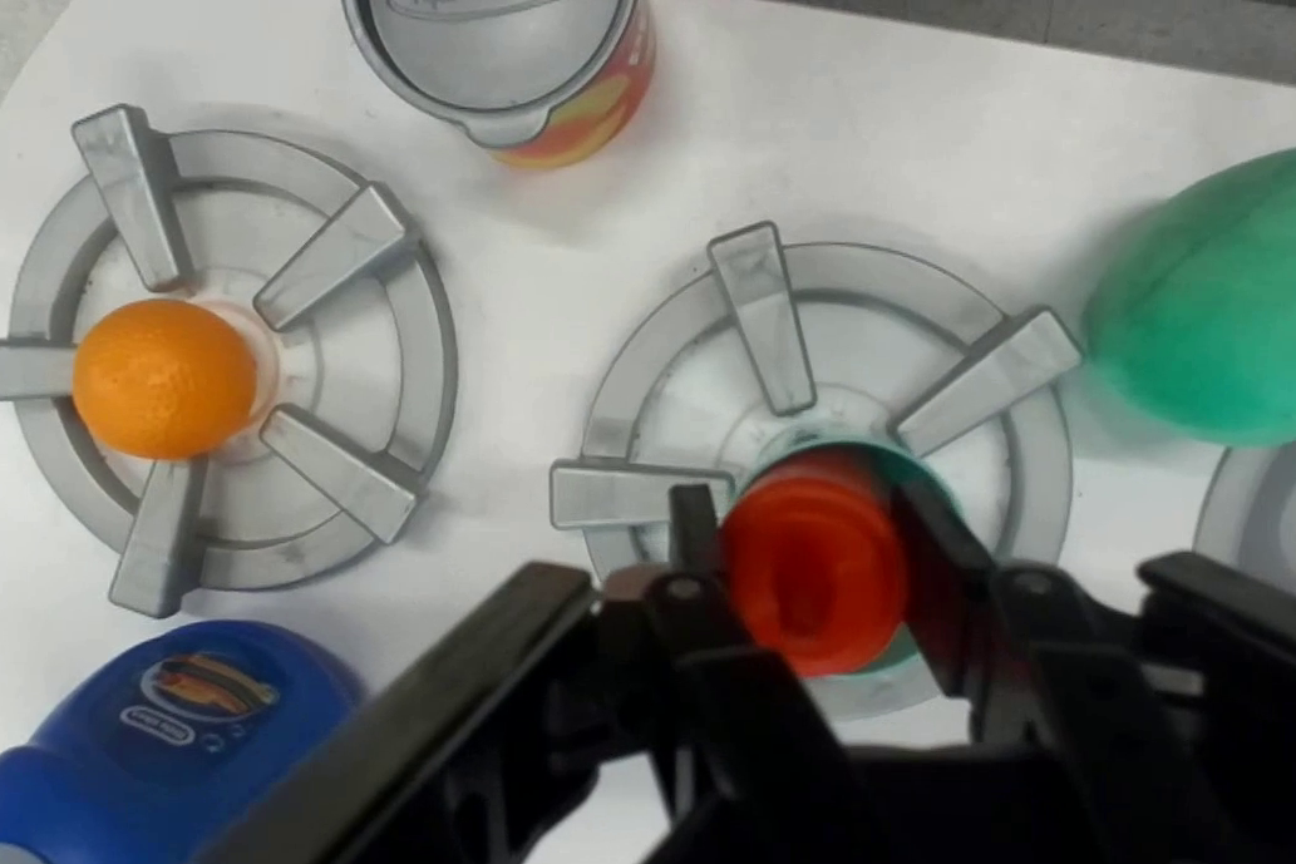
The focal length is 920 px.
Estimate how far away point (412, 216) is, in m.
0.266
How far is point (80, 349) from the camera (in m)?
0.235
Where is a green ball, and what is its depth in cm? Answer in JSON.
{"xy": [1270, 296], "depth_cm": 19.2}
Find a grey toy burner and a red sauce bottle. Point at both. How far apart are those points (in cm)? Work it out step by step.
Grey toy burner: at (632, 495), depth ≈ 24.2 cm
Red sauce bottle: at (809, 569), depth ≈ 16.5 cm
Gap across the image ≈ 3.5 cm
Depth gap = 24.2 − 16.5 = 7.7 cm
Straight-line distance = √(gap across the image² + depth gap²) = √(3.5² + 7.7²) = 8.5 cm
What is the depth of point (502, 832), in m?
0.106
